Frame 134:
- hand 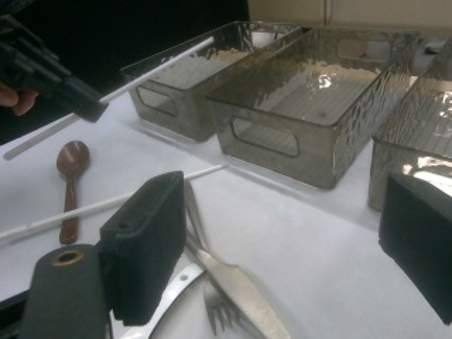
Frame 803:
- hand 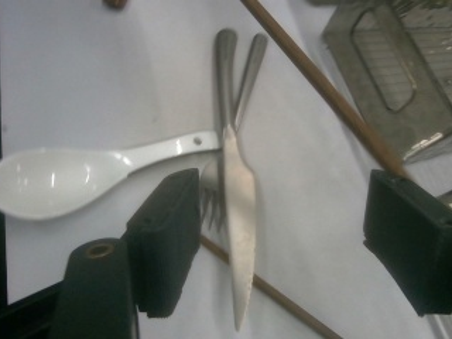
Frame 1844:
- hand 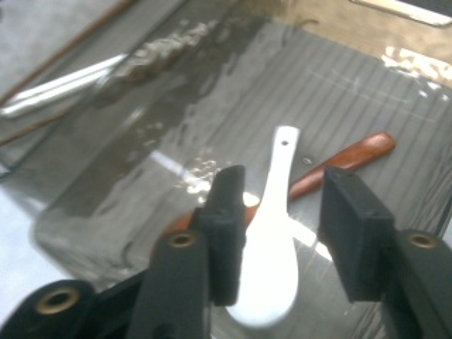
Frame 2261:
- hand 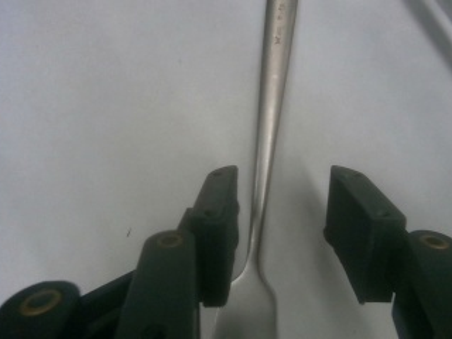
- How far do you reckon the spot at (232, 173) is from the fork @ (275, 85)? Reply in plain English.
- I'd say 0.051 m.
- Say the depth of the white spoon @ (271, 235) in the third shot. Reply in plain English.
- Around 0.183 m.
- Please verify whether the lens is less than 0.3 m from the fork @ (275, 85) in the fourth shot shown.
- Yes
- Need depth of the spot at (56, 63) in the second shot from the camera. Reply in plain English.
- It's 0.229 m away.
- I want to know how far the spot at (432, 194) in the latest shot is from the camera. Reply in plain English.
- Roughly 0.115 m from the viewpoint.
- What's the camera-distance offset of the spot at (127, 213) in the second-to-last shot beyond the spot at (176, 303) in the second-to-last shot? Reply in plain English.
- Around 0.173 m, I think.
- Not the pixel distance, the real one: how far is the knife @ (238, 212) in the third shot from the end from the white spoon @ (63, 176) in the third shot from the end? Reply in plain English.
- Somewhere around 0.104 m.
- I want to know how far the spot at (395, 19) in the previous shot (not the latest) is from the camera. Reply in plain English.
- That's 0.224 m.
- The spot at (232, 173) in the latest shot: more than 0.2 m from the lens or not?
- No
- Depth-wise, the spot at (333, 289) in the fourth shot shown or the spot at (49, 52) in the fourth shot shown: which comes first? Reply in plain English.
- The spot at (333, 289) in the fourth shot shown is nearer the lens.
